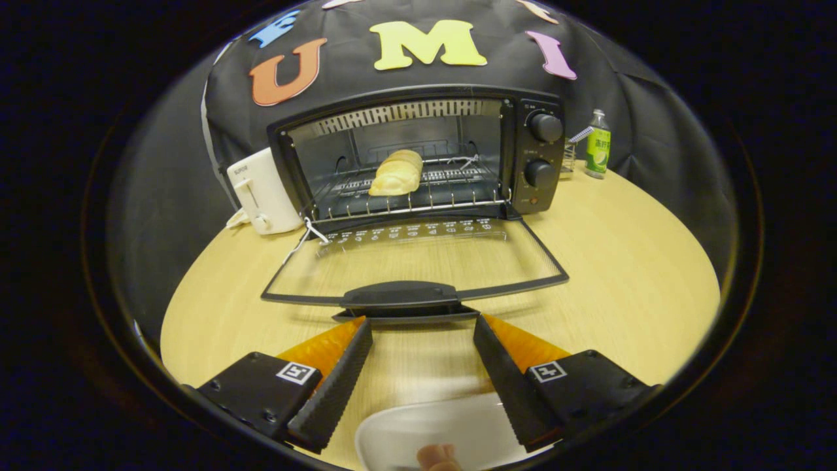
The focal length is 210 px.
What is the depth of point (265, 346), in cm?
13.5
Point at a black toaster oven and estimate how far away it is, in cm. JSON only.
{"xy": [536, 154], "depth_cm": 18.6}
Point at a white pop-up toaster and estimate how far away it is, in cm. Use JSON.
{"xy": [263, 191], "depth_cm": 23.6}
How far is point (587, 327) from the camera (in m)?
0.126
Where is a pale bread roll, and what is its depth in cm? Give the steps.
Location: (395, 173)
Edges: (375, 173), (422, 173)
Span in pixels = 422 - 375 = 47 px
Physical span ≈ 4.6 cm
Depth = focal length * physical span / span in pixels = 210 * 4.6 / 47 = 20.6 cm
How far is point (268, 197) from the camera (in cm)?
24.4
